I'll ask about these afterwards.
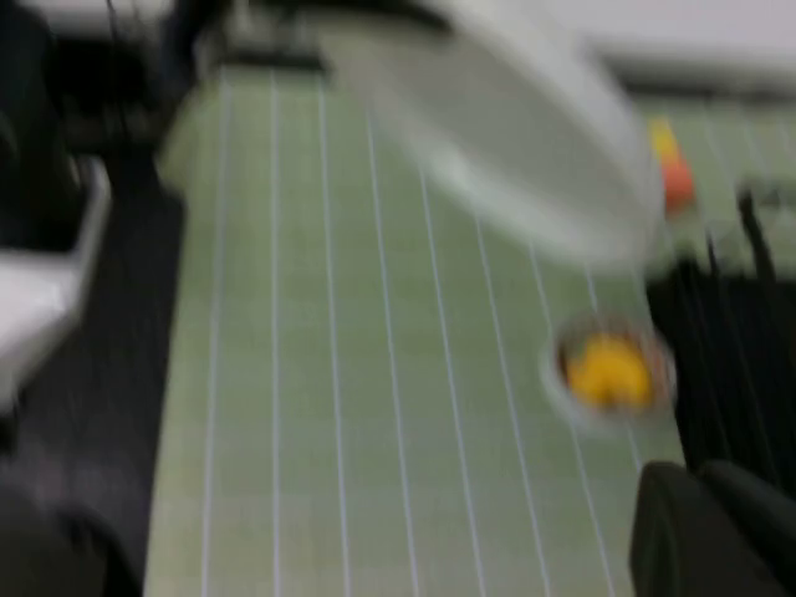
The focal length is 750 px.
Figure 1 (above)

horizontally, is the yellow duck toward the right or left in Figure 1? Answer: Right
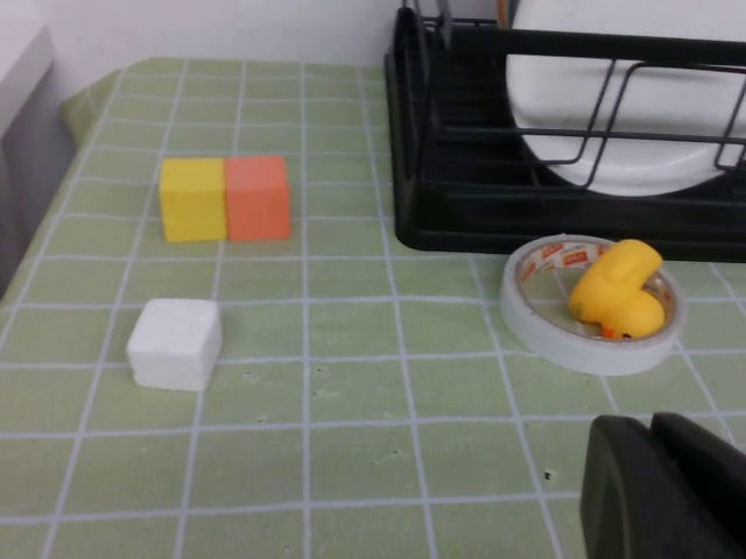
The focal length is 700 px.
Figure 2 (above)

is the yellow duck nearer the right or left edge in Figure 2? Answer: Right
